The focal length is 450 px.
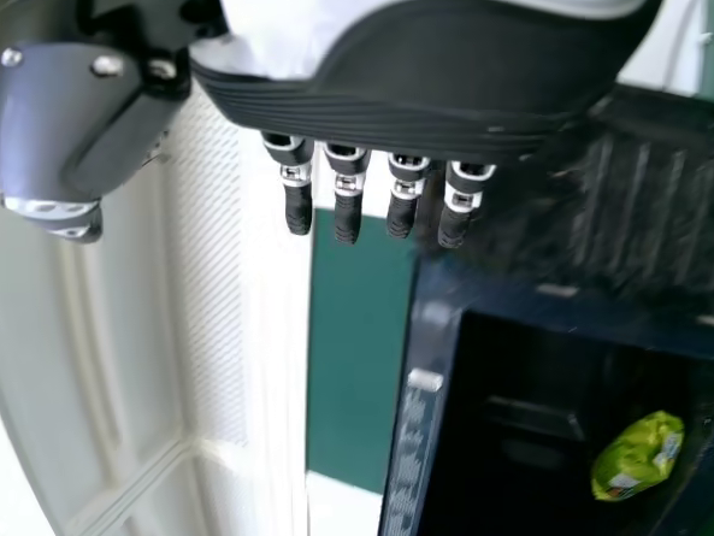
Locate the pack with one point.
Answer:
(639,455)

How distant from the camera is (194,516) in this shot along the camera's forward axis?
114.1cm

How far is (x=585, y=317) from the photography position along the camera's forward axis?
22.9cm

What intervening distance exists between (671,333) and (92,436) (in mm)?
936

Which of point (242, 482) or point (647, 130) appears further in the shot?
point (242, 482)

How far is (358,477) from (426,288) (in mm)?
785

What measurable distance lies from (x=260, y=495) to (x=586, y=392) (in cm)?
86.7

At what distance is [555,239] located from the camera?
19.8cm

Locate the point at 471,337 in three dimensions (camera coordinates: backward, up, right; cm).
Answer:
(-27.9, -4.5, 7.3)

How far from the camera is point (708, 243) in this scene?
16.8 cm

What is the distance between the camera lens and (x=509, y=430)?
0.539 meters

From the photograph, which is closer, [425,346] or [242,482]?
[425,346]

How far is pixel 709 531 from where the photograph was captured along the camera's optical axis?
231 mm

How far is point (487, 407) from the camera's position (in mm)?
565

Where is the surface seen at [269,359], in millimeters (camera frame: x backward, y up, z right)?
(-881, -183, -177)

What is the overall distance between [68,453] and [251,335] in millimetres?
429

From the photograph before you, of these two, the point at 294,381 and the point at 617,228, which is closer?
the point at 617,228

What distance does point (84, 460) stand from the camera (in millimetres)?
746
